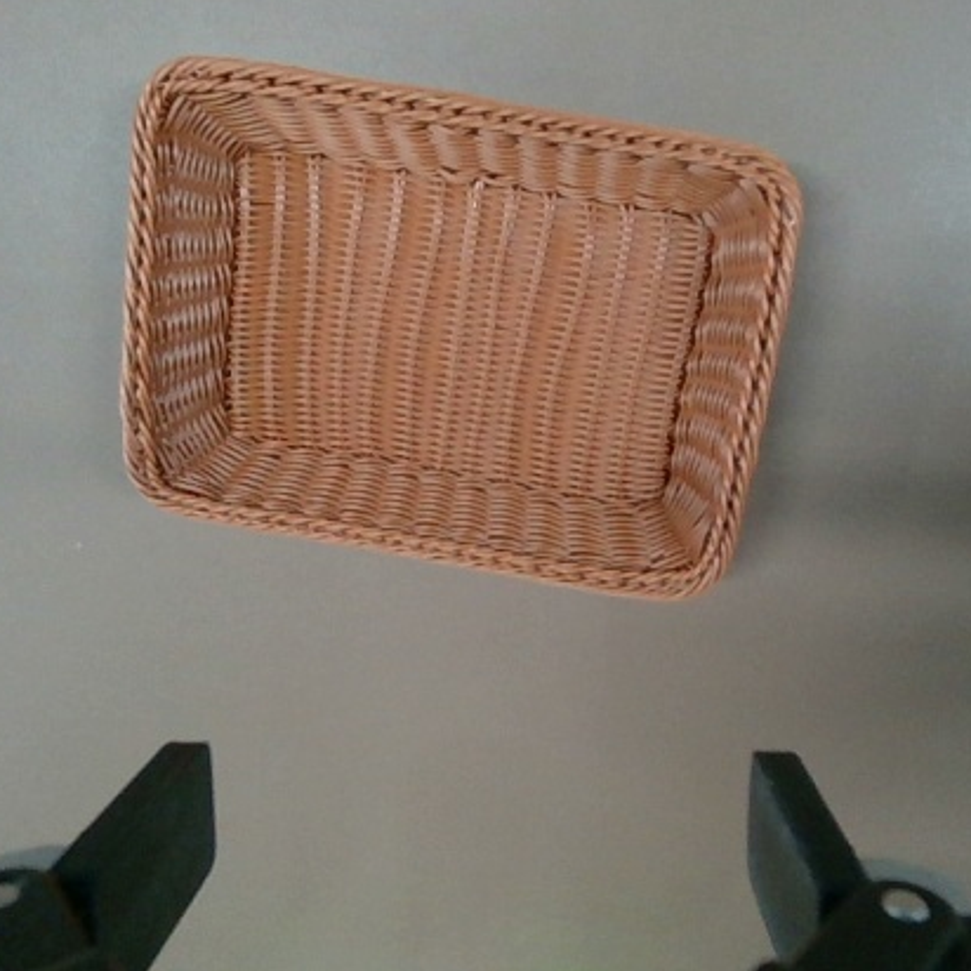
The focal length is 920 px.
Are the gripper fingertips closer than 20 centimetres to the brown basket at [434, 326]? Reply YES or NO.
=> NO
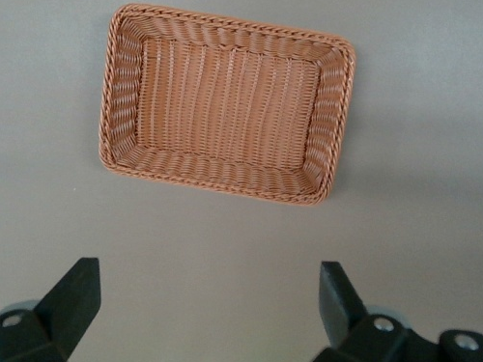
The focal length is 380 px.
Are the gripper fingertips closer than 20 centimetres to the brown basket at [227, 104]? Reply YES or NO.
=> NO
